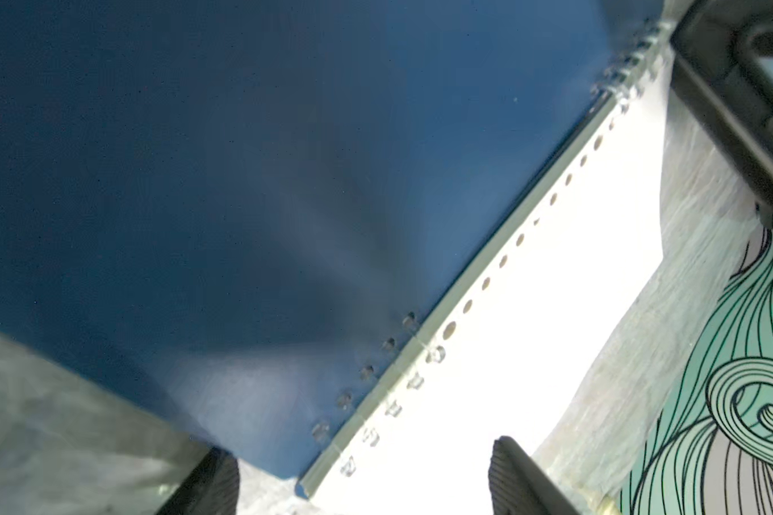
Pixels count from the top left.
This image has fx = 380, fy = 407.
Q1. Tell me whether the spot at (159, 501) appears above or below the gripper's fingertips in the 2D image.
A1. below

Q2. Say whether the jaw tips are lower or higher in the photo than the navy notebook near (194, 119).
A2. lower

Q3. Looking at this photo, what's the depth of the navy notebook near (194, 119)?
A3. 67 millimetres

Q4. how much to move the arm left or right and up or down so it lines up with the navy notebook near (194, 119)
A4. 30 millimetres to the left, then 74 millimetres up

